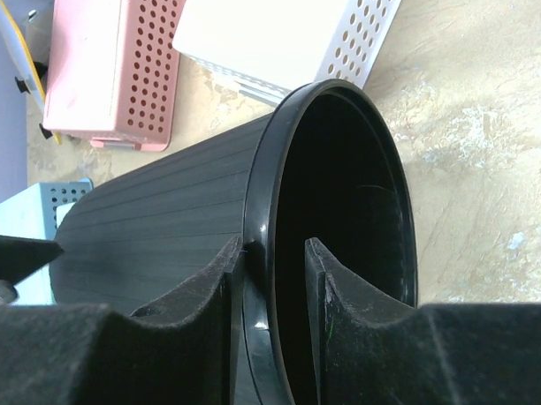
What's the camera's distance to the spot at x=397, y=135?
33.5cm
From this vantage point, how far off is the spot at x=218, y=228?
17.5cm
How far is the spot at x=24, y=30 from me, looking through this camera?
79.1cm
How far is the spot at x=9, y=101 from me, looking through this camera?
75.9cm
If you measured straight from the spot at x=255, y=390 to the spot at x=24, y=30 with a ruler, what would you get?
96.7cm
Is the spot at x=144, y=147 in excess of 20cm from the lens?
Yes
